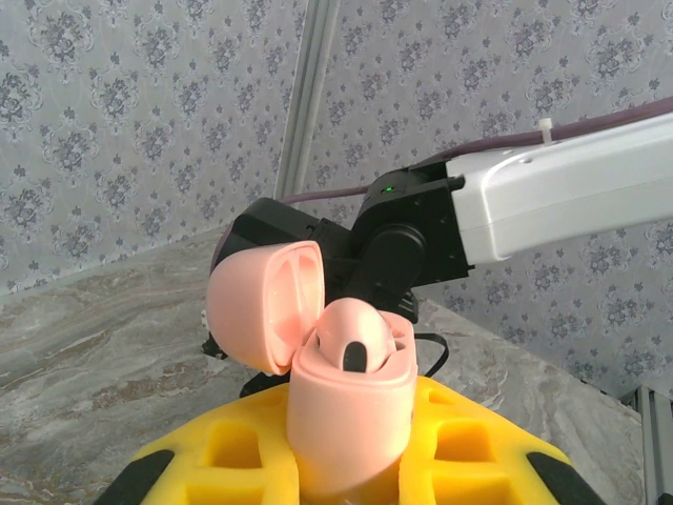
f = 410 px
Say the depth of pixel (320,114). [centimetres] A rough figure will do.
=> About 82 centimeters
Taking 40 centimeters as the threshold, is pixel (150,275) beyond it from the camera? Yes or no?
=> Yes
Do you think pixel (351,443) or pixel (240,91) is closer to the camera?
=> Pixel (351,443)
